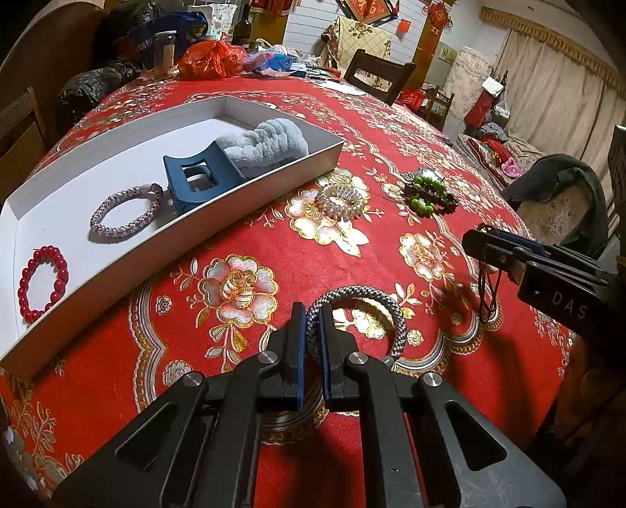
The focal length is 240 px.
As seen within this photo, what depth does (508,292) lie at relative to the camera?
18.4 cm

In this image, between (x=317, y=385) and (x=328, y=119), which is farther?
(x=328, y=119)

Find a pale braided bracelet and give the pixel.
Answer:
[125, 213]

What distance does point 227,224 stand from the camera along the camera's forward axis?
157 mm

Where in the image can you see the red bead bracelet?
(42, 283)

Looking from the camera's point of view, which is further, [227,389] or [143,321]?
[143,321]

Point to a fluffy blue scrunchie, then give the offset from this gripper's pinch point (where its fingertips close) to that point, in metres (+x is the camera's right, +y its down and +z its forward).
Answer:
(266,143), offset (-0.035, -0.127, 0.049)

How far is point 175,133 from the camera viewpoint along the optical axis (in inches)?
9.69

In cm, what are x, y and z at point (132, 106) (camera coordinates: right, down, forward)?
(-37.1, -31.2, 32.6)

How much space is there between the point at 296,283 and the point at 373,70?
1.03m

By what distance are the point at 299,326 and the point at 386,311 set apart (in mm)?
69

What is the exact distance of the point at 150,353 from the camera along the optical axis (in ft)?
0.32

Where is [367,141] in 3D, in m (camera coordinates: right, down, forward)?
(0.087, -0.172, 0.328)

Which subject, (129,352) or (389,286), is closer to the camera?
(129,352)

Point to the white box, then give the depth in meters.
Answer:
(274, 178), 0.165 meters

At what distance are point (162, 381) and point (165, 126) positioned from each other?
296 mm

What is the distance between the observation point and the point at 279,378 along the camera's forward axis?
0.243 feet

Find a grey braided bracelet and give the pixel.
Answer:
(376, 297)

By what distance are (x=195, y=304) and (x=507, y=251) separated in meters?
0.19

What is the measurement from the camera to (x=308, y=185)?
0.21 metres

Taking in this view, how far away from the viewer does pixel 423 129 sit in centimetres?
50.2

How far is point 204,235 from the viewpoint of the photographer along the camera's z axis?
0.14 metres
